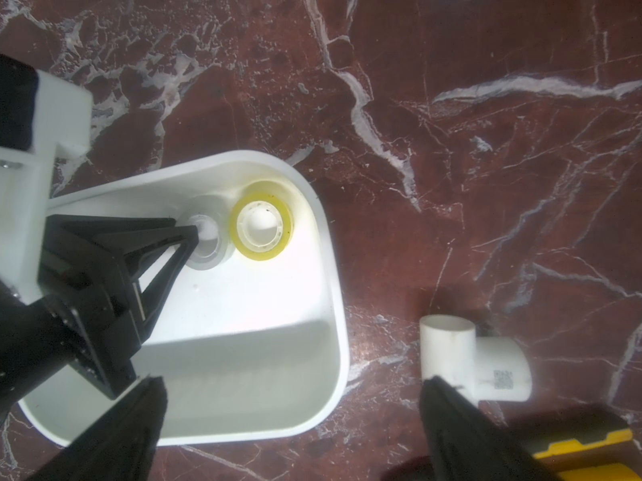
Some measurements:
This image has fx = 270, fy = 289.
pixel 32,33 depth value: 208 millimeters
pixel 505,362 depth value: 189 millimeters
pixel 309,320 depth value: 223 millimeters
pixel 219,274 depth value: 221 millimeters
